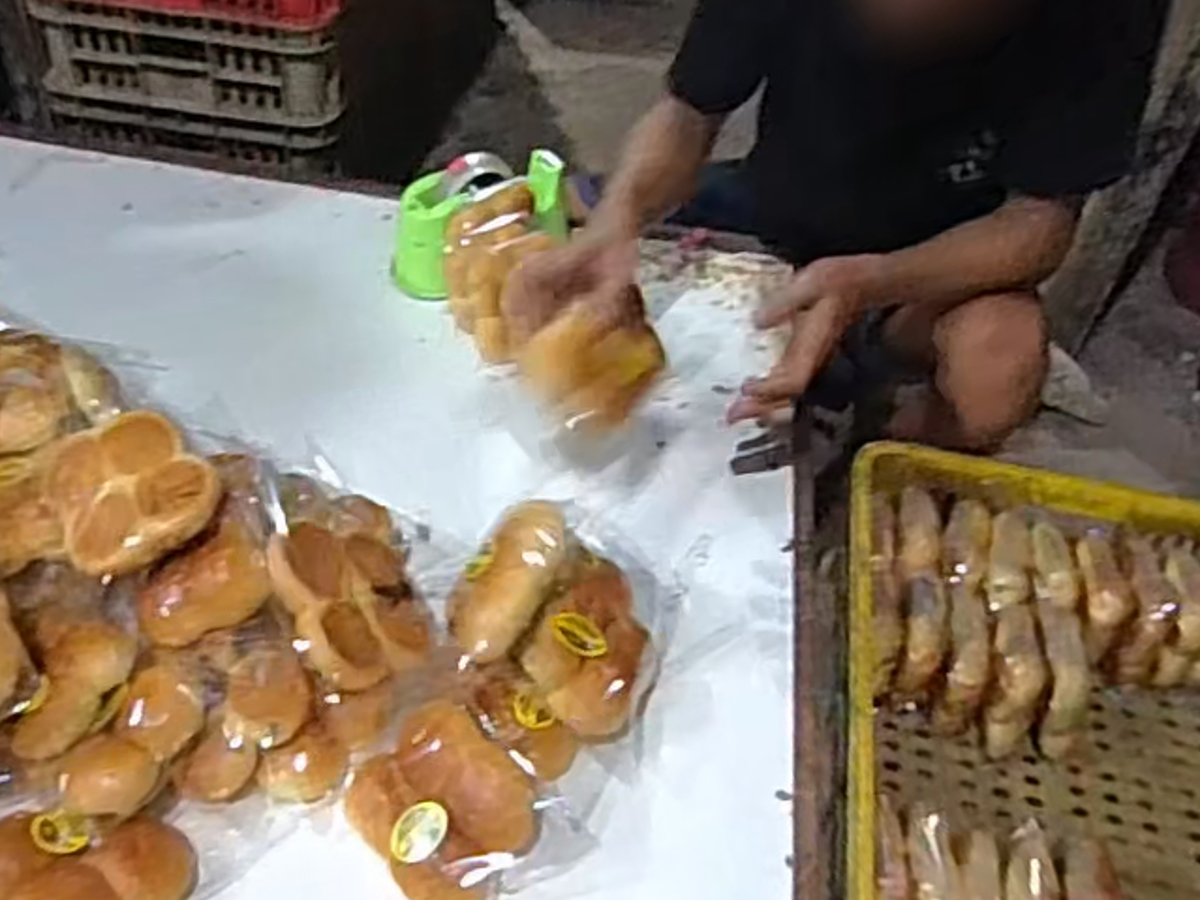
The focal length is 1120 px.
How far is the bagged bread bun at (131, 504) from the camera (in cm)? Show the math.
Endpoints: (61, 548), (222, 477)
Actual size ≈ 12.3 cm
Size in pixels = √((222 - 61)² + (548 - 477)²) = 176 px
Distance from the camera = focal length · actual size / size in pixels = 1120 · 12.3 / 176 = 78.3 cm
